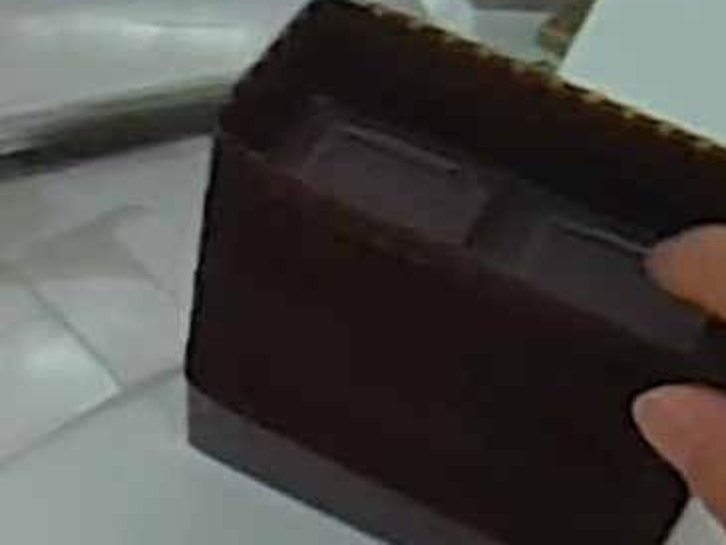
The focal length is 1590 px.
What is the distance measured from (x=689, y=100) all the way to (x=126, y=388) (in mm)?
178

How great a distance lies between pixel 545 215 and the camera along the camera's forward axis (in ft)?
1.114

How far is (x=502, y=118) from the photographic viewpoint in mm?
343

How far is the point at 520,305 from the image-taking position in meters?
0.309

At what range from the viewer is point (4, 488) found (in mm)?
368

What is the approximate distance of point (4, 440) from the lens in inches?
14.86

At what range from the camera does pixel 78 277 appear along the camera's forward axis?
16.34 inches

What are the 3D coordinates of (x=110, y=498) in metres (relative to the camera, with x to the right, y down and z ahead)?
(-0.060, 0.053, 0.371)

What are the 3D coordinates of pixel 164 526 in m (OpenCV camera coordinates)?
(-0.046, 0.059, 0.369)

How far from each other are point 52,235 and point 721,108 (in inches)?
7.38

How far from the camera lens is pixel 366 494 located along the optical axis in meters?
0.367

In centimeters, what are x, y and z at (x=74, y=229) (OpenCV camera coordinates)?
(-7.8, -1.2, 42.6)

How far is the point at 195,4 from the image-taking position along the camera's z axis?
0.443m

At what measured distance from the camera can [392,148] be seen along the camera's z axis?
345mm
